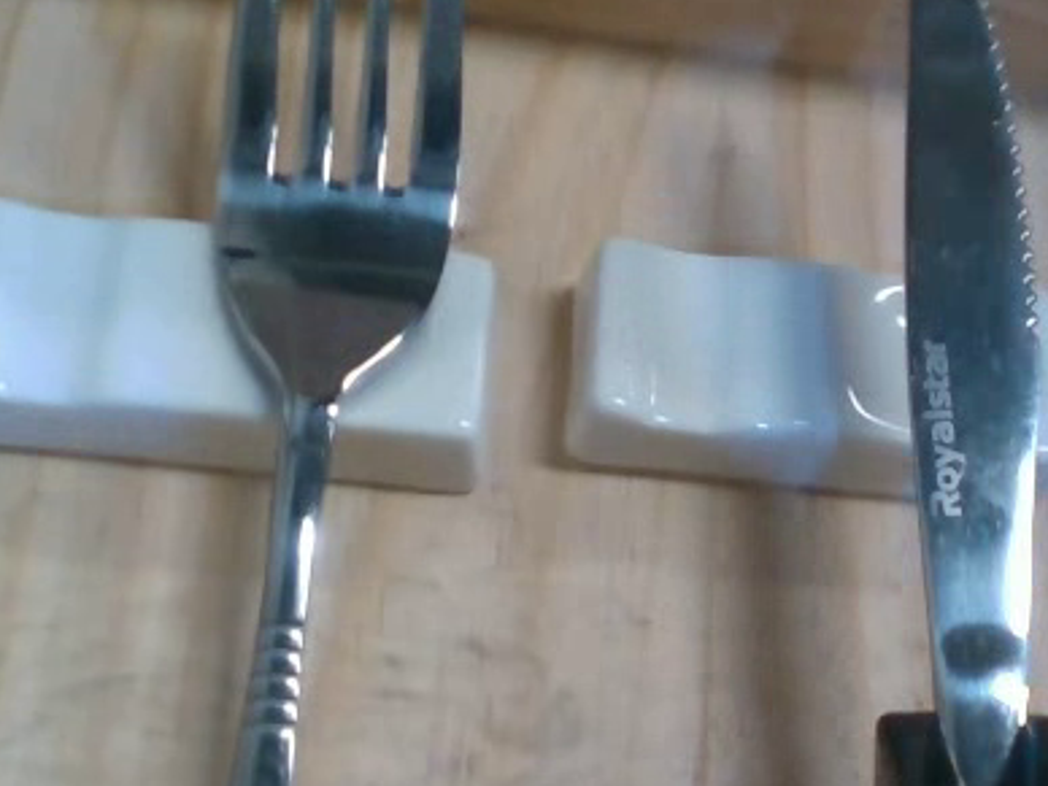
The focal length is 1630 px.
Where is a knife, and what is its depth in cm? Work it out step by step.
Pixel: (971, 266)
Edge pixels: (908, 372), (1037, 364)
Span in pixels = sqrt((1037 - 908)^2 + (372 - 364)^2) = 129 px
Actual span: about 1.4 cm
Depth = focal length * actual span / span in pixels = 1630 * 1.4 / 129 = 17.7 cm
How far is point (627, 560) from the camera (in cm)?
24.1
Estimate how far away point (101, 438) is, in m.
0.226
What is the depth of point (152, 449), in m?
0.228
